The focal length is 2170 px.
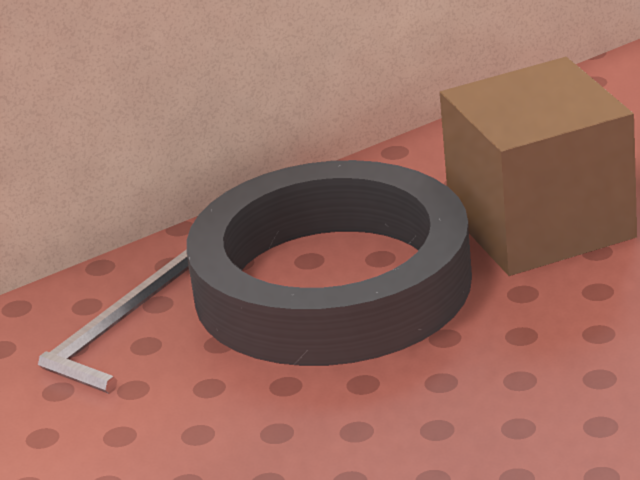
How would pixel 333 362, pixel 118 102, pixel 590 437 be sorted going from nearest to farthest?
pixel 590 437, pixel 333 362, pixel 118 102

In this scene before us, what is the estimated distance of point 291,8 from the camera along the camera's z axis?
0.839 metres

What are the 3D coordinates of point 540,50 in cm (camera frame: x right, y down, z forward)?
(9.3, -8.0, 91.9)

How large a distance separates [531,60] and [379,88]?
0.078 metres

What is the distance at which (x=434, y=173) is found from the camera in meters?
0.865

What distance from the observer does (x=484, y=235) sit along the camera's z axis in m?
0.808

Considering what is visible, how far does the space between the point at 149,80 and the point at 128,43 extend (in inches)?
0.74

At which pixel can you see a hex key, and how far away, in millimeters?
(102, 325), 787 millimeters

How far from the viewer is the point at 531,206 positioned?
0.784 metres

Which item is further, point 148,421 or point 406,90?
point 406,90

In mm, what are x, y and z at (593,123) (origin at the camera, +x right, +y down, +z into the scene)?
(98, -42, 778)

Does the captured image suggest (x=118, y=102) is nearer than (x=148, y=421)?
No

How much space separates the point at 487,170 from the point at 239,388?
0.122 meters

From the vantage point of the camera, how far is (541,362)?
2.452ft

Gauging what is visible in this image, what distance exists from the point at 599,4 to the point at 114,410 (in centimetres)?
30.6

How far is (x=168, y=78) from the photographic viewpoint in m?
0.821

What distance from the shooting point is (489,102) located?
79.9 centimetres

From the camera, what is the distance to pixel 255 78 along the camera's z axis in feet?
2.767
